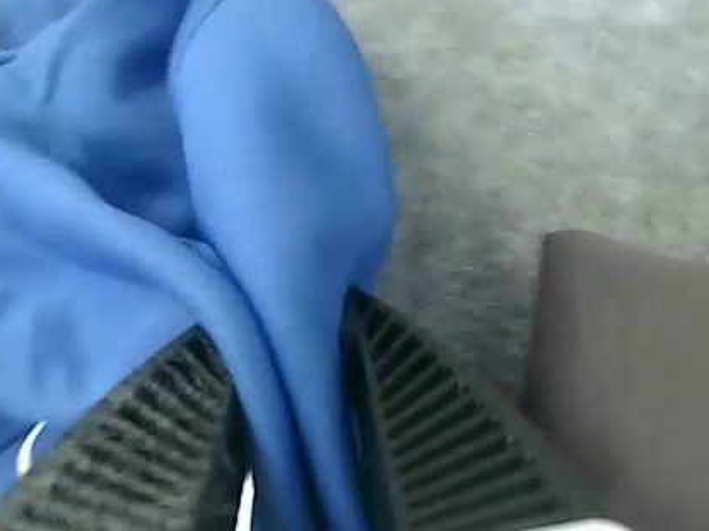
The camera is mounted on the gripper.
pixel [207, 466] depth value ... 9cm
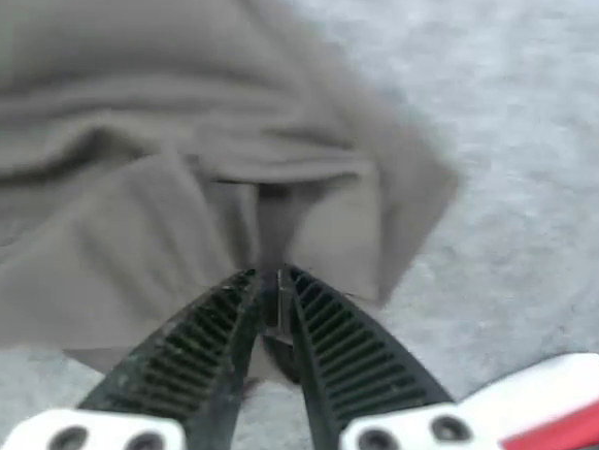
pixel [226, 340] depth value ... 10cm
